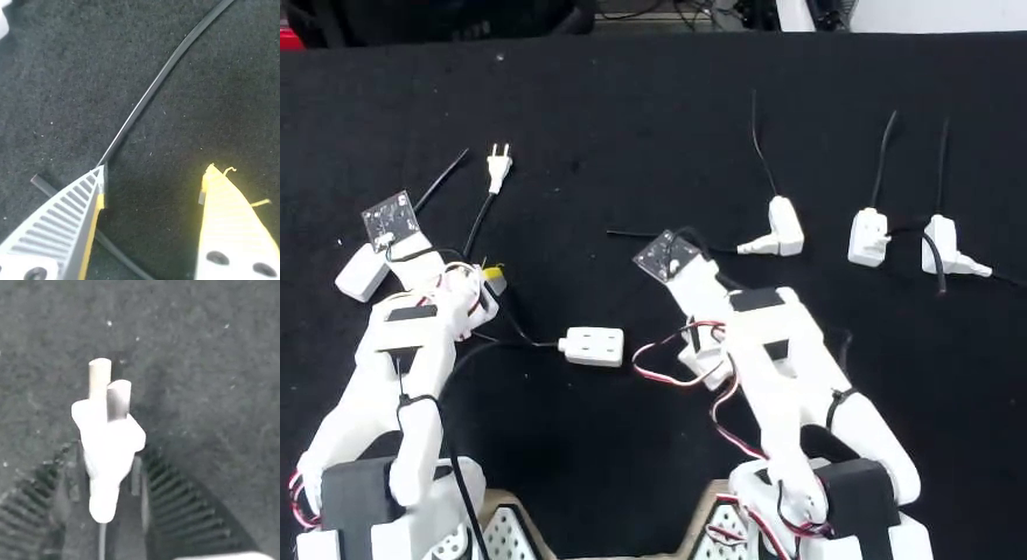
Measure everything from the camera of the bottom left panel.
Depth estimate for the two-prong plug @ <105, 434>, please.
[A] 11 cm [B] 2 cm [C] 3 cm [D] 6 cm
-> [A]
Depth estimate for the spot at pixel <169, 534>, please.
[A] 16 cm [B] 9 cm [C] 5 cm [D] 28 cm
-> [B]
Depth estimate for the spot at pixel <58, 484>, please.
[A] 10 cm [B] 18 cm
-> [A]
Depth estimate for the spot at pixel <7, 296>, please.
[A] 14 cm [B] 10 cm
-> [B]
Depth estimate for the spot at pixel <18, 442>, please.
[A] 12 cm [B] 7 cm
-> [A]
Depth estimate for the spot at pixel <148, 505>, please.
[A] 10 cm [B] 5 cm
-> [A]
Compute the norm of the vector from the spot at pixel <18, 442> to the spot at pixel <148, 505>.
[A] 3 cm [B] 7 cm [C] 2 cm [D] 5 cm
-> [D]
